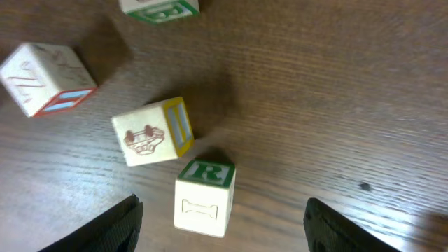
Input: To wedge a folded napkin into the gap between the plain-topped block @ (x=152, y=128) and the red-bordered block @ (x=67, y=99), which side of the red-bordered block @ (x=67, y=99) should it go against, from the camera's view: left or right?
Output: right
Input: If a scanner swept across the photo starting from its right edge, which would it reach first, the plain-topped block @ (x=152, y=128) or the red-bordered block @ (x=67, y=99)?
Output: the plain-topped block
